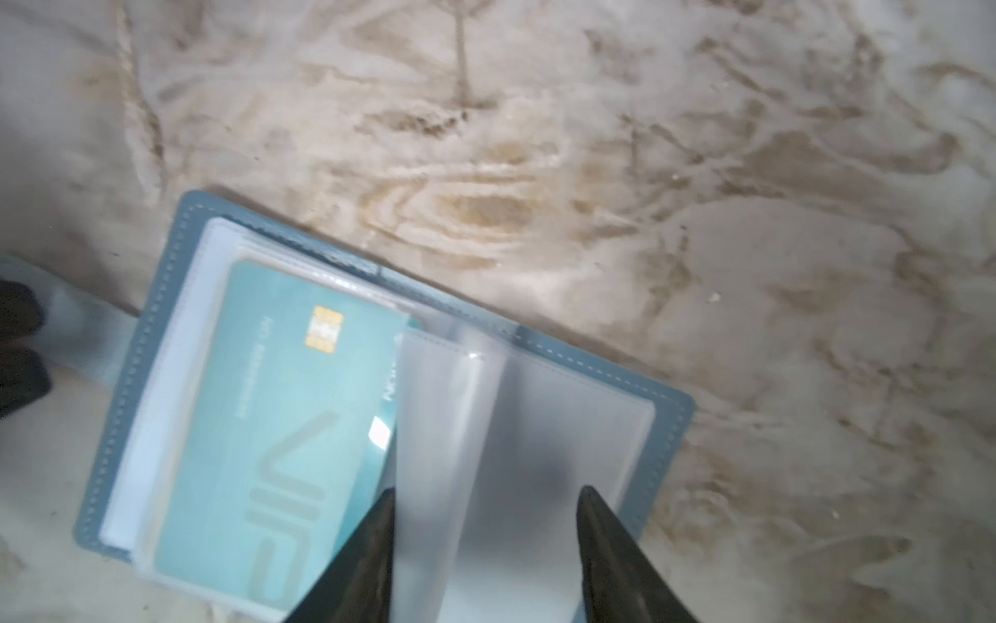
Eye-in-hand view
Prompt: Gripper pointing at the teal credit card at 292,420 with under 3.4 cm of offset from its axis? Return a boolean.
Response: false

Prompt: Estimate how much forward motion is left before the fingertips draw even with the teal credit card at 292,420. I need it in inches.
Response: 0.5

